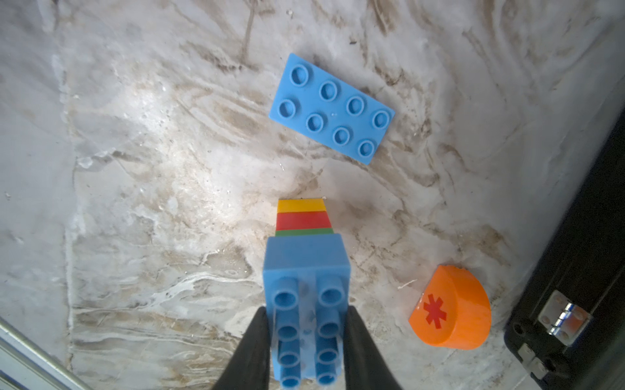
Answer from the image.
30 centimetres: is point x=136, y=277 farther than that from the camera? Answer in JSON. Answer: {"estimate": false}
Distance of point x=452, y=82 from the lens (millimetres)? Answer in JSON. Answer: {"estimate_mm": 137}
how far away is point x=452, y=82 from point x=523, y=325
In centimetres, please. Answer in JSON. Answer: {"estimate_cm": 21.4}
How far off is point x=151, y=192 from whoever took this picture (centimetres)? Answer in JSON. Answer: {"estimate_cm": 14.5}
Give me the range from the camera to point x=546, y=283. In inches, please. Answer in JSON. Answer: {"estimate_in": 7.4}
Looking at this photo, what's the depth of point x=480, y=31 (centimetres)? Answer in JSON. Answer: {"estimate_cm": 12.8}
